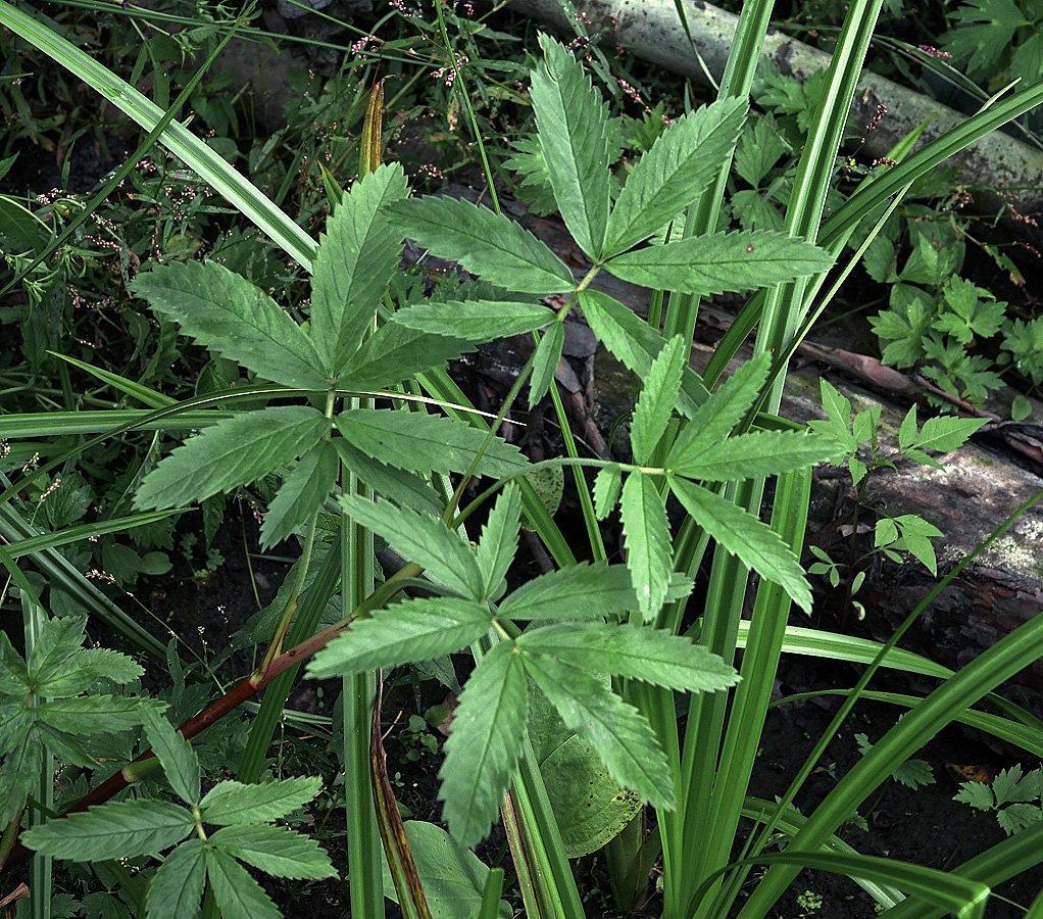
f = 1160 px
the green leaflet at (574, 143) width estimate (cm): 2
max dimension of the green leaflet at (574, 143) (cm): 6
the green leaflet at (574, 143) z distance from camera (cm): 31
